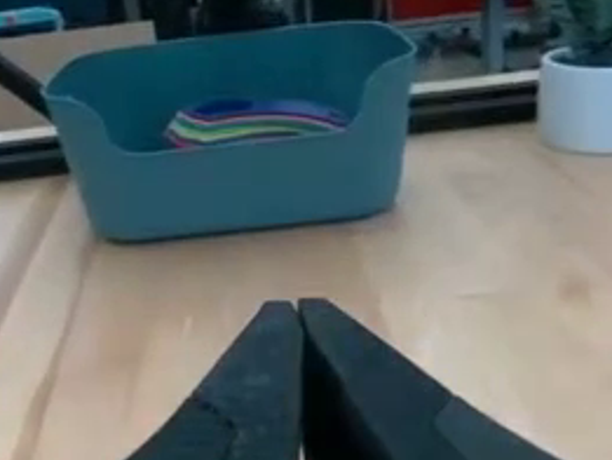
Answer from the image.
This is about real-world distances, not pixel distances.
The distance of the spot at pixel <610, 97> from the spot at pixel <139, 102> is about 383 millimeters.
Weighing the spot at pixel <273, 292> against the spot at pixel <610, 97> for camera distance, the nearer is the spot at pixel <273, 292>.
The picture puts the spot at pixel <139, 102> at a depth of 645 millimeters.
The range from the camera to the spot at pixel <249, 170> is 511 millimeters.
distance from the spot at pixel <195, 113> to the spot at pixel <249, 170> is roughly 102 millimeters
The camera is separated from the spot at pixel <195, 113> by 585 millimeters.
